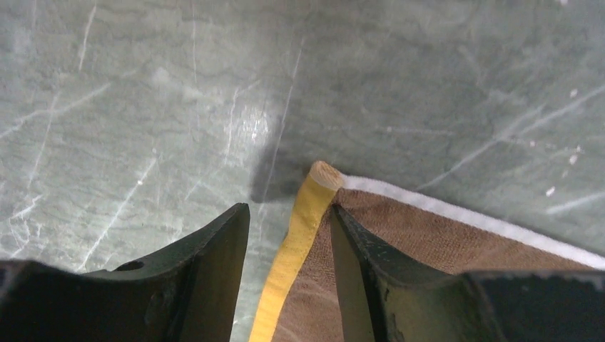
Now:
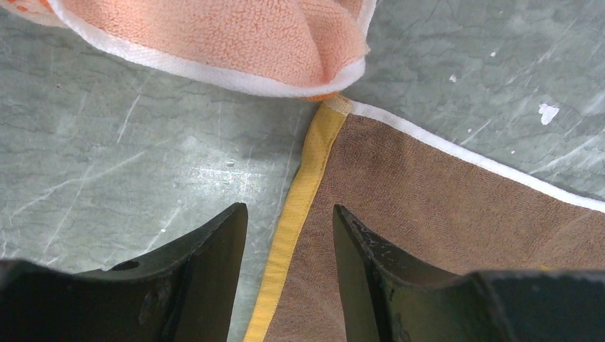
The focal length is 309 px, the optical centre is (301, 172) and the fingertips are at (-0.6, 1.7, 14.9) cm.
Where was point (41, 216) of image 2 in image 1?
[17, 148]
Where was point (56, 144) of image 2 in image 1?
[16, 65]
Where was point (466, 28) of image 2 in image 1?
out of view
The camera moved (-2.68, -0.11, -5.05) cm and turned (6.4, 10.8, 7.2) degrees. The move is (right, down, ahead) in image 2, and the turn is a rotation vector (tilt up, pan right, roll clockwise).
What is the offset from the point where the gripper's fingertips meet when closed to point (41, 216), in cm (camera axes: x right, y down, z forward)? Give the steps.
Same point in image 1: (17, 148)
Lens distortion: small
Without the rotation = (17, 148) rotated by (-6.4, -10.8, -7.2) degrees = (-115, 230)
Disparity in x = -115 - 41 = -156 px
Pixels from centre = -115 - 301 = -416 px
Depth = (focal length * move right - pixels from centre * move ahead) / disparity = (309 * (-2.68) - (-416) * (-5.05)) / (-156) = (-828.12 - 2100.8) / (-156) = -2928.92 / (-156) = 18.8 cm
Right of the camera: about -16.1 cm
Down from the camera: about 2.7 cm
Offset = (right, down, depth) - fingertips = (-16.1, 2.7, 18.8) - (-0.6, 1.7, 14.9) = (-15.5, 1.0, 3.9) cm
Between the fingers? no
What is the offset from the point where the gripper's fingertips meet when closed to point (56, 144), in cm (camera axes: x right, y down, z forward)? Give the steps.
Same point in image 1: (16, 65)
Lens distortion: small
Without the rotation = (16, 65) rotated by (-6.4, -10.8, -7.2) degrees = (-117, 130)
Disparity in x = -117 - 56 = -173 px
Pixels from centre = -117 - 301 = -418 px
Depth = (focal length * move right - pixels from centre * move ahead) / disparity = (309 * (-2.68) - (-418) * (-5.05)) / (-173) = (-828.12 - 2110.9) / (-173) = -2939.02 / (-173) = 17.0 cm
Right of the camera: about -13.7 cm
Down from the camera: about -1.6 cm
Offset = (right, down, depth) - fingertips = (-13.7, -1.6, 17.0) - (-0.6, 1.7, 14.9) = (-13.1, -3.3, 2.1) cm
Between the fingers? no
